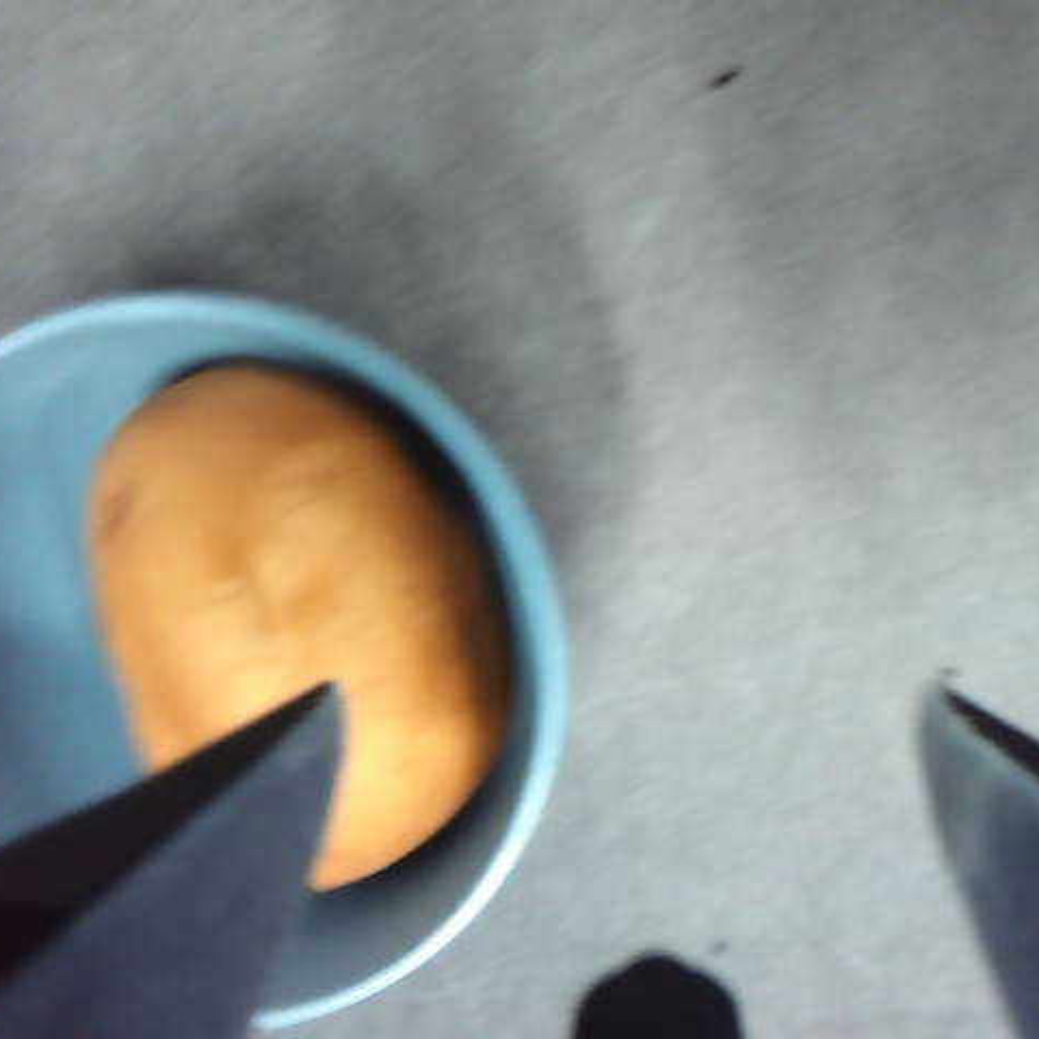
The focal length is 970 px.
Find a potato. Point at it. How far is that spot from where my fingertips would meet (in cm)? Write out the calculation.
Where the fingertips would meet: pixel (644, 704), depth ≈ 13.4 cm
Potato: pixel (293, 607), depth ≈ 15.5 cm
Ahead = object depth − fingertip depth = 15.5 − 13.4 = 2.1 cm
Right of the fingertips ≈ -5.6 cm
Down from the fingertips ≈ -1.1 cm
Straight-line distance = √(ahead² + right² + down²) = √(2.1² + (-5.6)² + (-1.1)²) = 6.1 cm
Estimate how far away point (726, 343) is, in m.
0.21
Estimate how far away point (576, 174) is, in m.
0.20
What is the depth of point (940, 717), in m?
0.13
